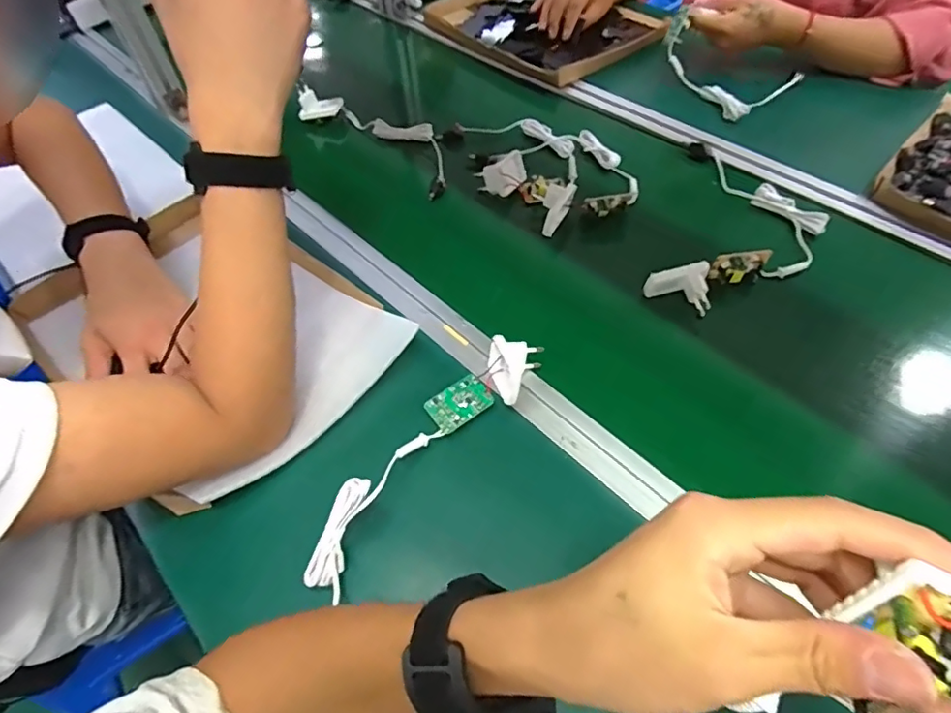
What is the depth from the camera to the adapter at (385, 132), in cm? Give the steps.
Edges: (298, 89), (445, 180)
Physical size across the view: about 23.8 cm
Apparent size = sqrt((445 - 298)^2 + (180 - 89)^2) = 173 px
Focal length: about 540 px
Distance from the camera = focal length * physical size / apparent size = 540 * 23.8 / 173 = 74.3 cm
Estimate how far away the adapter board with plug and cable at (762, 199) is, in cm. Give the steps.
Edges: (762, 183), (704, 316)
Physical size across the view: about 15.7 cm
Apparent size = sqrt((762 - 704)^2 + (316 - 183)^2) = 145 px
Distance from the camera = focal length * physical size / apparent size = 540 * 15.7 / 145 = 58.5 cm
